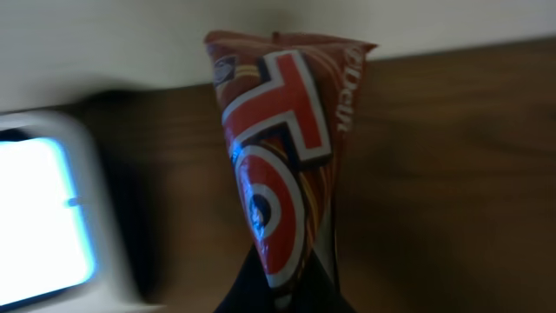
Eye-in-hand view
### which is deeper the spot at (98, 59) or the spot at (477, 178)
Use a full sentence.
Of the pair the spot at (98, 59) and the spot at (477, 178), the one farther out is the spot at (477, 178).

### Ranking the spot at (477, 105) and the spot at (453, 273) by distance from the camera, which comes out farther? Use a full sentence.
From the camera's viewpoint, the farther of the spot at (477, 105) and the spot at (453, 273) is the spot at (477, 105).

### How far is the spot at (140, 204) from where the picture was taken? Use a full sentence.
Along the camera's viewing axis, the spot at (140, 204) is 8.4in out.

